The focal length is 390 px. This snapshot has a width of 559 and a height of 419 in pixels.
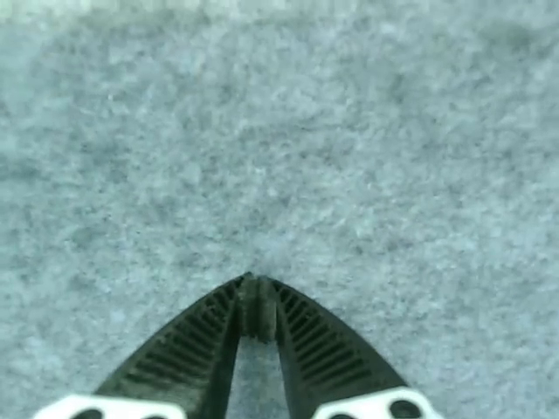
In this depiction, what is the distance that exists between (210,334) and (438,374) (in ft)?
0.269

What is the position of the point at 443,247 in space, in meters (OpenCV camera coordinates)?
(0.049, 0.012, 0.126)

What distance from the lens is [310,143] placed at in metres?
0.123

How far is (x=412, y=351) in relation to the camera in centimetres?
13.1

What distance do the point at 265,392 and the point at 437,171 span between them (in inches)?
3.58

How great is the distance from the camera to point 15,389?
136 millimetres

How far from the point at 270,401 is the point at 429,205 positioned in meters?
0.083

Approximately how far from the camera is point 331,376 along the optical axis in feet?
0.277

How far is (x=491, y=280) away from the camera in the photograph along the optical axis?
127 mm

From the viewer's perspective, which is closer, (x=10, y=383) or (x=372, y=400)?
(x=372, y=400)

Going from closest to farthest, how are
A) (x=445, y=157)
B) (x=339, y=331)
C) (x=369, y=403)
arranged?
(x=369, y=403) < (x=339, y=331) < (x=445, y=157)

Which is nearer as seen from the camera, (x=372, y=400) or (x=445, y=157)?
(x=372, y=400)

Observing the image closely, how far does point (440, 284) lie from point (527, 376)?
4.4 cm

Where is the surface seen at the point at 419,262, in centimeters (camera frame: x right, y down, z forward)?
(4.2, 1.7, 12.7)

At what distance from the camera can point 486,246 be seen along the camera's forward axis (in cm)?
12.6

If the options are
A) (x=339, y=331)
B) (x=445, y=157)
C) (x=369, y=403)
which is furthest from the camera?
(x=445, y=157)

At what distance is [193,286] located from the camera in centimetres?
12.8

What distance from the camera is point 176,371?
0.279 ft

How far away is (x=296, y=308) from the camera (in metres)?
0.106

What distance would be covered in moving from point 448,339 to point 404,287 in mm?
23

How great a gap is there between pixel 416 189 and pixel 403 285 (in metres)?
0.032

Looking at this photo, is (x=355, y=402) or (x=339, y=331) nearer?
(x=355, y=402)

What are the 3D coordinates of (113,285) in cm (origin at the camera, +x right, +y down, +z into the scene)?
(-5.8, 2.4, 12.8)
